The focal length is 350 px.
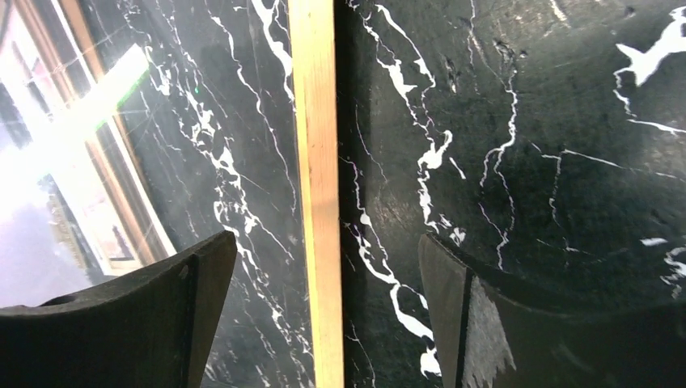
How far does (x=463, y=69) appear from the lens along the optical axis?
14.2 cm

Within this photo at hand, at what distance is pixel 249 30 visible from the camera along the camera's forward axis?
8.00 inches

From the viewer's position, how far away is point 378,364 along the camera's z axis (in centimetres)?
24.0

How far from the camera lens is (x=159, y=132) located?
30.8 centimetres

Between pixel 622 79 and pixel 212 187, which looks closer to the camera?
pixel 622 79

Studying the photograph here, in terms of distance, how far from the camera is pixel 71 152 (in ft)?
1.50

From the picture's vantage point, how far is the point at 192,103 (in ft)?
0.86

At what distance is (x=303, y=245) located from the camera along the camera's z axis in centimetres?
24.3

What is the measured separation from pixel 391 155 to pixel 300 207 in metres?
0.08

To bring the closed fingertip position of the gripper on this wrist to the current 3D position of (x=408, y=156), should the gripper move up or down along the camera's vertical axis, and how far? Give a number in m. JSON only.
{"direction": "up", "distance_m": 0.038}

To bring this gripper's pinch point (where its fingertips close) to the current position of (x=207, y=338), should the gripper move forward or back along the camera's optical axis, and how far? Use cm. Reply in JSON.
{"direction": "back", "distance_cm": 3.2}

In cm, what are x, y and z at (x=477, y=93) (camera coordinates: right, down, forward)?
(5.5, -4.2, 14.2)

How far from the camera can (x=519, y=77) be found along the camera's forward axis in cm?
13.1

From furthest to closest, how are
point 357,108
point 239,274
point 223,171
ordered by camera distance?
point 239,274
point 223,171
point 357,108

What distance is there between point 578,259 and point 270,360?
28.6 cm

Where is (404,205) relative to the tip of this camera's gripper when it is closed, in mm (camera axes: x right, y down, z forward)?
(39, -13, 33)

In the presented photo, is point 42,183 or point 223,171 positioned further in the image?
point 42,183

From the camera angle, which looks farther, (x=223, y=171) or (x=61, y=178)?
(x=61, y=178)

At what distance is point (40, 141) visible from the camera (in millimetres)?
522

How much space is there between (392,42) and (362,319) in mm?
170

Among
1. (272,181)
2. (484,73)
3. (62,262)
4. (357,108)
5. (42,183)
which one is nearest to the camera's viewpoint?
(484,73)

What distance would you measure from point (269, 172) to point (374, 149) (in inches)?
3.43

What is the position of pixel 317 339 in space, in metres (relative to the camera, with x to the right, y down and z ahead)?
(-0.017, 0.089, 0.221)

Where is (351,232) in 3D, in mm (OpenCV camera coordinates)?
(5, 21, 211)

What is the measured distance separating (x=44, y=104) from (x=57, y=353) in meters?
0.55

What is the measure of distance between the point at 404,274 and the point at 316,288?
52 mm

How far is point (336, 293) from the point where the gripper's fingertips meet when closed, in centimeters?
7.1
